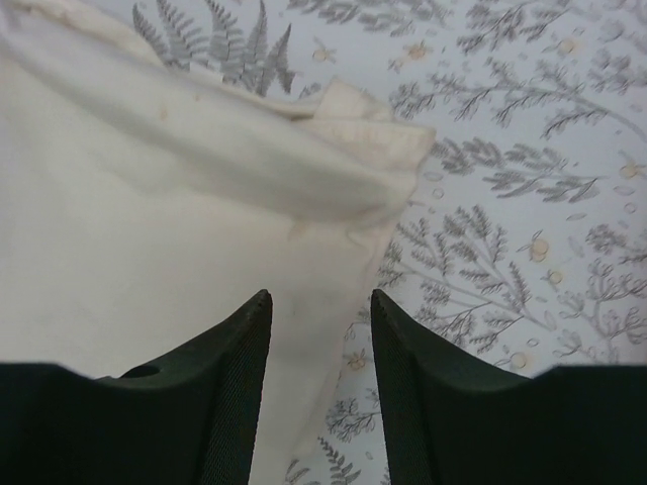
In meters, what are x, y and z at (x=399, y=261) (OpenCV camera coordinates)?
(0.046, 0.009, 0.243)

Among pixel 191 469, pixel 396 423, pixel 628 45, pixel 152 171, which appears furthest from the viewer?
pixel 628 45

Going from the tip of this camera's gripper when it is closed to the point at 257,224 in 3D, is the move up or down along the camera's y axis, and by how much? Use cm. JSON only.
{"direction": "up", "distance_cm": 3.2}

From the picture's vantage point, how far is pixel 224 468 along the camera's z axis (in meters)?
0.08

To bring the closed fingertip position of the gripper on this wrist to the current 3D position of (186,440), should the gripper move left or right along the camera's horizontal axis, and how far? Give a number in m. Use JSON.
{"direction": "left", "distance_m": 0.019}

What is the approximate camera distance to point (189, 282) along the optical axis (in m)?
0.23

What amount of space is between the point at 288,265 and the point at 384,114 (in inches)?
4.21

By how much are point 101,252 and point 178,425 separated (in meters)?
0.21

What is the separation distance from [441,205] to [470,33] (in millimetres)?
117

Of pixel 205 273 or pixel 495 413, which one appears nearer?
pixel 495 413

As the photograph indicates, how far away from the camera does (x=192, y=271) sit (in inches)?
9.13

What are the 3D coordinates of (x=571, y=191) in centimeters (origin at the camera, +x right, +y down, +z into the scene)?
(15.3, -3.4, 24.3)

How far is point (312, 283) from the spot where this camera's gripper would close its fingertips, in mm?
79

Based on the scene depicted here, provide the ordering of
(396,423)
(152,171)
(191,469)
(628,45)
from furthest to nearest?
(628,45) > (152,171) > (396,423) > (191,469)

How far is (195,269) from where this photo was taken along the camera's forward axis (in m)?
0.23

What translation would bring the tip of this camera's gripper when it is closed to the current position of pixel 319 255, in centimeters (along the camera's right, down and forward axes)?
(-0.1, -1.4, 7.7)

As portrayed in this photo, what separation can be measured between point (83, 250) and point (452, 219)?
22.5cm

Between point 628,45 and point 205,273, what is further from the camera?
point 628,45

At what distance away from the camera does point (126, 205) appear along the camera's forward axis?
9.16 inches

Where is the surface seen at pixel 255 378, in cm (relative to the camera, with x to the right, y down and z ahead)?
(-1.9, 3.7, 11.0)

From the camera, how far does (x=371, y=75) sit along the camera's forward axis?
0.26 m

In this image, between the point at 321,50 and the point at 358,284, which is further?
the point at 321,50

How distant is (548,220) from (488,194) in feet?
0.13

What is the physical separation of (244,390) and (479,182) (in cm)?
20.5

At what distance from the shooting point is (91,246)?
23.7 centimetres

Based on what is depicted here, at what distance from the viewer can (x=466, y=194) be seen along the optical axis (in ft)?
0.81

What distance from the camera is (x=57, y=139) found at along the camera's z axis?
0.757 feet
